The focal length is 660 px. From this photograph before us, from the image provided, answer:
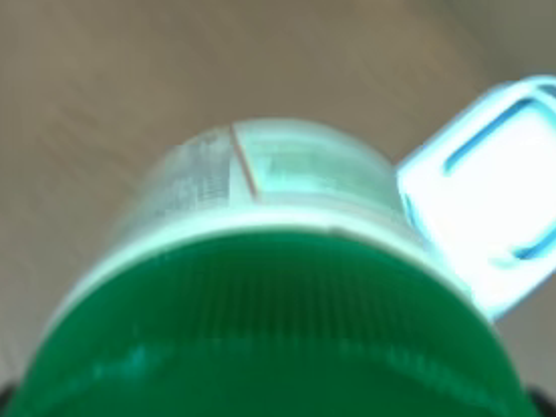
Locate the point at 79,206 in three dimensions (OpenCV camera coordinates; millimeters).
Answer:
(-119, -2, 395)

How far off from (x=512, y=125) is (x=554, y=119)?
0.023 m

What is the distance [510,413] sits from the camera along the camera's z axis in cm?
6.2

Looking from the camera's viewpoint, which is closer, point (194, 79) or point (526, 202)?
point (526, 202)

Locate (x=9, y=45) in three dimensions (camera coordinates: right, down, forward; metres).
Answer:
(-0.181, -0.111, 0.439)

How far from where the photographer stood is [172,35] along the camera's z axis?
0.457m

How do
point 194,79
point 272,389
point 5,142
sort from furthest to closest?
point 194,79
point 5,142
point 272,389

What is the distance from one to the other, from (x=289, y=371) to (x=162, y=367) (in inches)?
0.45

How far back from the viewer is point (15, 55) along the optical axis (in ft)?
1.432

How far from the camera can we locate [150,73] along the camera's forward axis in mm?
441

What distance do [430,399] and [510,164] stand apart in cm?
31.0

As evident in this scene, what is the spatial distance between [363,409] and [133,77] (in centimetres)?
40.8

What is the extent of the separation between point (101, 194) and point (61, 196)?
2.4 cm

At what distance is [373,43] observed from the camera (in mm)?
473

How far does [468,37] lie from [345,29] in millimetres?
94

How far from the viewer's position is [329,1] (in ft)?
1.596

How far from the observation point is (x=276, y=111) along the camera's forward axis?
0.439 metres

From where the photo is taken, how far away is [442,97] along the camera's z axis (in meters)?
0.458

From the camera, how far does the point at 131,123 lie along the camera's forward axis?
0.424 metres

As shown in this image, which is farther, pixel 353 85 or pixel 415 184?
pixel 353 85

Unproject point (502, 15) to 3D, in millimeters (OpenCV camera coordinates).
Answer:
(161, -139, 460)

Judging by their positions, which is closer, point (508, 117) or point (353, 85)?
point (508, 117)

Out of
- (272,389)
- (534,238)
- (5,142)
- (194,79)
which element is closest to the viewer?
(272,389)
